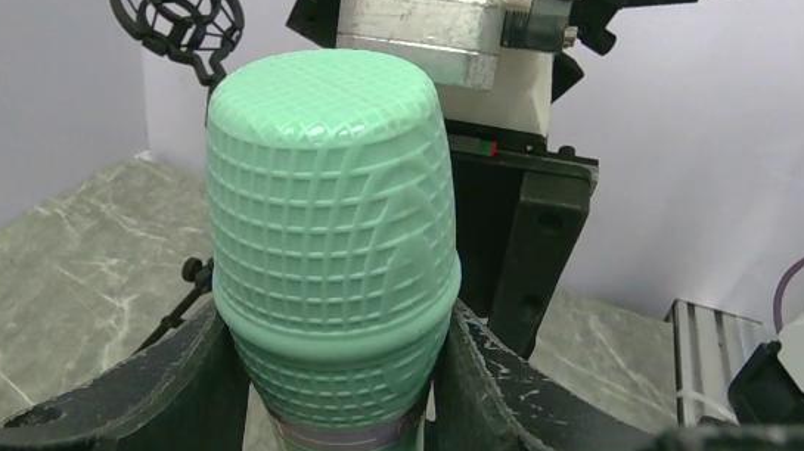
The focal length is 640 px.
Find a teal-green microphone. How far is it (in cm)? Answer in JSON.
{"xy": [331, 189], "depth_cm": 9.0}
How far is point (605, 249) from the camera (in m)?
0.727
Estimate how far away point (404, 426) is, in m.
0.124
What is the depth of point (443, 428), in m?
0.126
